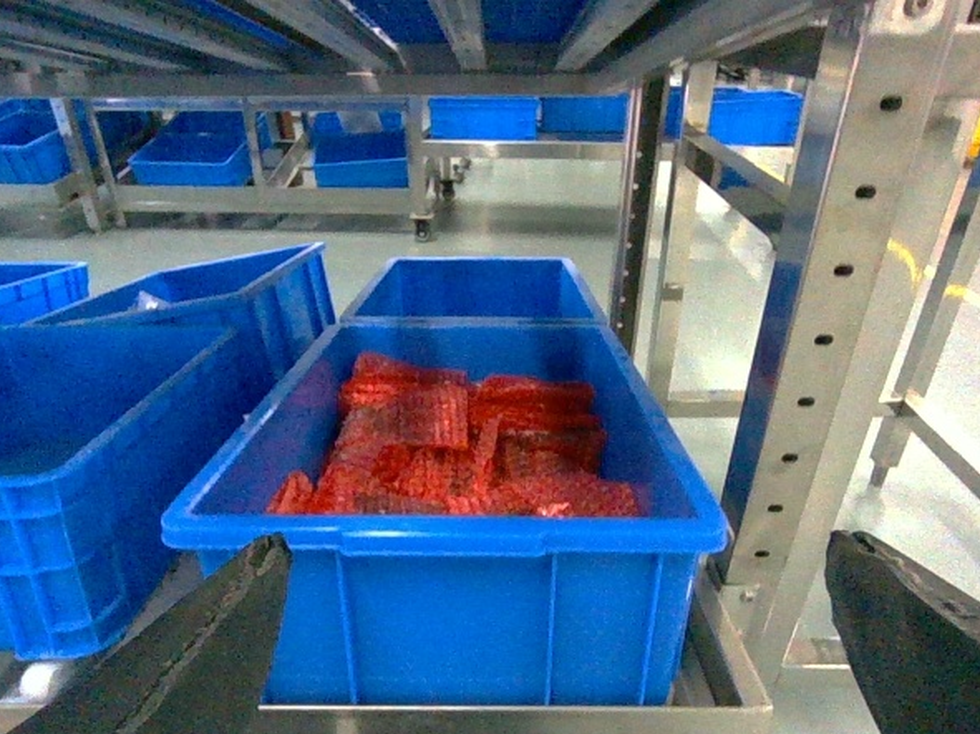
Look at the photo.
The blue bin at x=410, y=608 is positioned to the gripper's left.
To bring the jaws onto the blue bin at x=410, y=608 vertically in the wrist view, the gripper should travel ten inches down.
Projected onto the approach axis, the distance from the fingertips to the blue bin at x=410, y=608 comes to nine inches.
